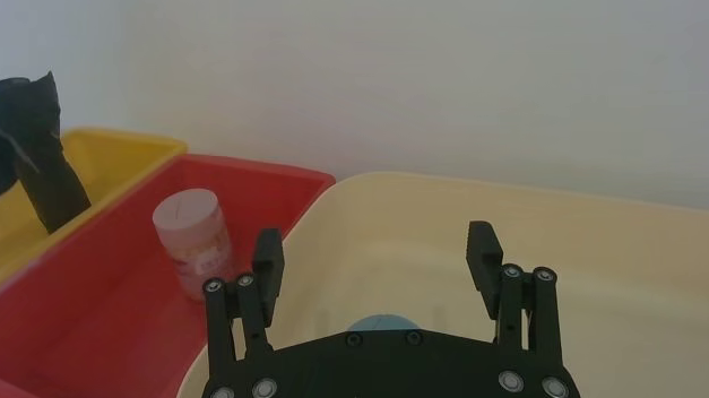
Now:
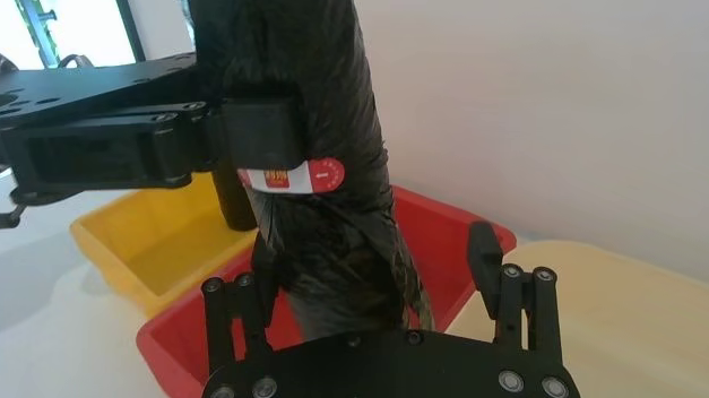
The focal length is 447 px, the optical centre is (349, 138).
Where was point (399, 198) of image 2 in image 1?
[223, 171]
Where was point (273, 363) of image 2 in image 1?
on the gripper
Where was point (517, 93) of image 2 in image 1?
[319, 57]
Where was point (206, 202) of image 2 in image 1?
[14, 216]
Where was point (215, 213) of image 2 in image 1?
[27, 226]
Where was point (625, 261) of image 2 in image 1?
[413, 186]
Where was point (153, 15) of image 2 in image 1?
out of view
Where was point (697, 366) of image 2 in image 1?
hidden
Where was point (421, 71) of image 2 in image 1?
[234, 48]
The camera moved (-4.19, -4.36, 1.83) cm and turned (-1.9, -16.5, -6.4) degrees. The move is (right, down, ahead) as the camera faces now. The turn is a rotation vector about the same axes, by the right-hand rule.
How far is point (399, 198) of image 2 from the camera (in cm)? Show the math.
Same point in image 1: (223, 171)
Lens distortion: small
Without the rotation = (223, 171) rotated by (1.9, 16.5, 6.4) degrees = (353, 148)
Shift in y = 148 - 198 = -50 px
Pixels from centre = 148 - 138 = 10 px
Depth = (focal length × move down - pixels from centre × move ahead) / shift = (447 × (-4.36) - 10 × 1.83) / (-50) = (-1948.92 - 18.3) / (-50) = -1967.22 / (-50) = 39.3 cm
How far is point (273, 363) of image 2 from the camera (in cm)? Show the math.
Same point in image 1: it moves with the camera, so can't triangulate
Estimated depth ≈ 11.0 cm
